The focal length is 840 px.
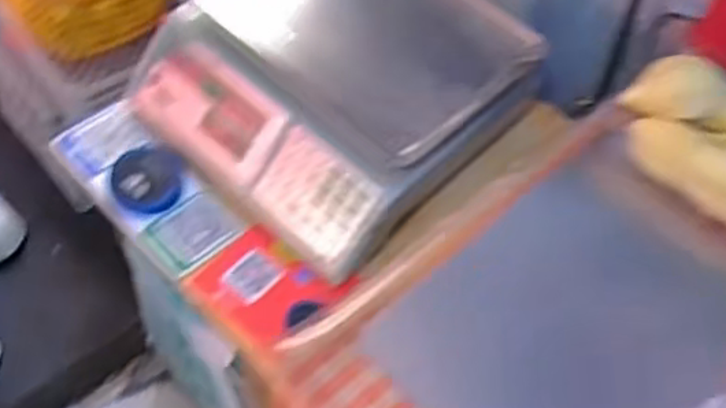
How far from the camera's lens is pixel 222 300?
0.80m

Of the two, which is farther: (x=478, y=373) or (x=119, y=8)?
(x=119, y=8)

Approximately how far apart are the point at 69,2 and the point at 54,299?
1.639 feet

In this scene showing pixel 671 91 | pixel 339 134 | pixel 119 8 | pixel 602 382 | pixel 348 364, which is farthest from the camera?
pixel 119 8

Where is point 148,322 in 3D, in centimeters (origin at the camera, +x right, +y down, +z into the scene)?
(-33.5, 18.5, 132.4)

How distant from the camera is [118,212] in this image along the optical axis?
848mm

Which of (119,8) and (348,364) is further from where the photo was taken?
(119,8)

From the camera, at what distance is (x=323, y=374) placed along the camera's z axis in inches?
23.27

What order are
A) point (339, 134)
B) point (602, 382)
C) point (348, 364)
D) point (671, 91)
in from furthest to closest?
1. point (602, 382)
2. point (339, 134)
3. point (671, 91)
4. point (348, 364)

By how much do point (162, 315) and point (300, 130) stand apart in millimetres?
568

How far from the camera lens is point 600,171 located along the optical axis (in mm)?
815

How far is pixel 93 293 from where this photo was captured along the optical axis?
1.48 meters

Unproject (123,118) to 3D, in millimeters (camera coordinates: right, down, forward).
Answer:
(-263, -94, 924)

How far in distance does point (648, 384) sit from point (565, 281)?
0.14m

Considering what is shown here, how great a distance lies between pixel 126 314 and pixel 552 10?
0.91 m

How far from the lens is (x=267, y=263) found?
2.747 ft

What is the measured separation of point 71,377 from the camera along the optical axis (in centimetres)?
141.5

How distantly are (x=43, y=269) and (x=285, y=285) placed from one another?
0.81 m

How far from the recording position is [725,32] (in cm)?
77.2

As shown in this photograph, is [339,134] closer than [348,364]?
No

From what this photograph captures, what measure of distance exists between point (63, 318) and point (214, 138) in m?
0.72

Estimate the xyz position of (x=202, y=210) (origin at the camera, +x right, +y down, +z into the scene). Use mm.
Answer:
(-164, 6, 857)

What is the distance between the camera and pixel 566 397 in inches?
36.30
